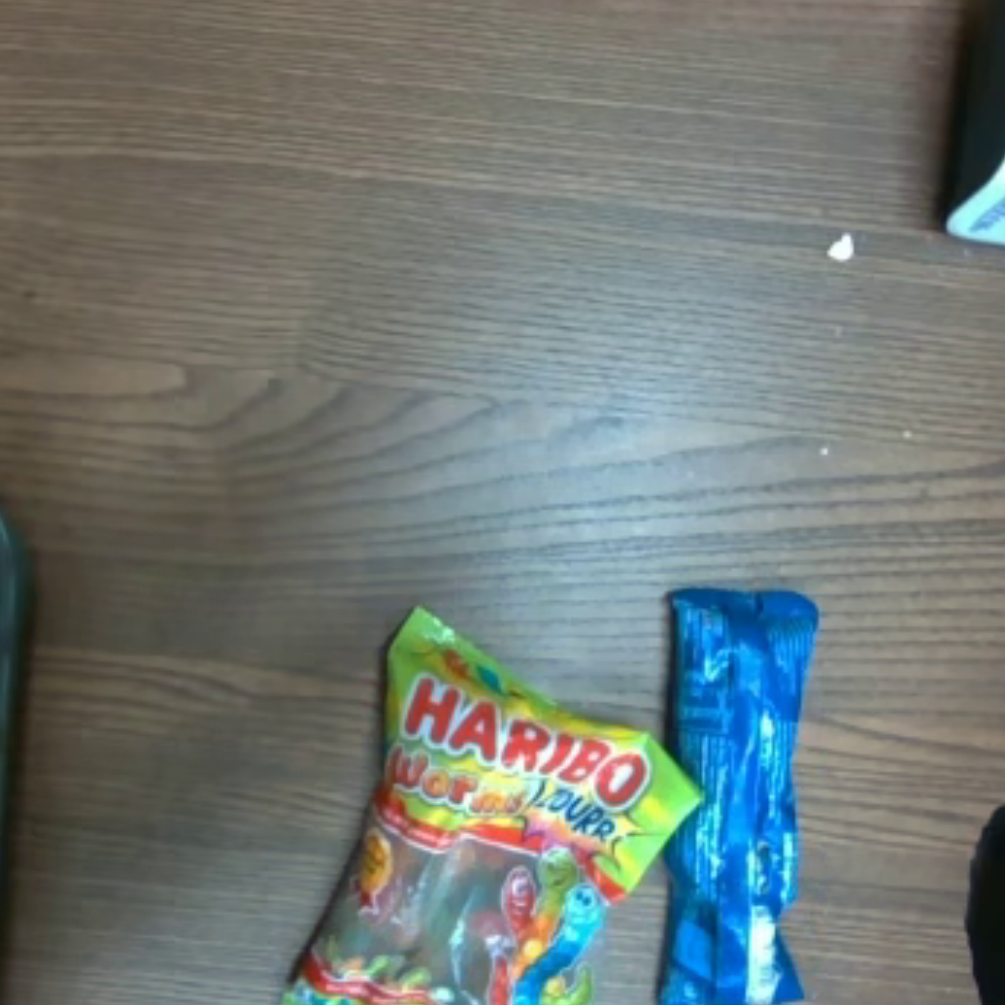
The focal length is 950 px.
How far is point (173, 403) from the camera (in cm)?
40.4
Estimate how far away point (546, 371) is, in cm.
41.0
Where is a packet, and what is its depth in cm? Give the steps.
Location: (534, 799)
Endpoints: (364, 822), (621, 900)
Size in pixels = √((621 - 364)² + (900 - 822)²) = 269 px
Real size ≈ 10.9 cm
Distance = focal length · real size / size in pixels = 950 · 10.9 / 269 = 38.5 cm
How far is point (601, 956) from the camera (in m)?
0.411
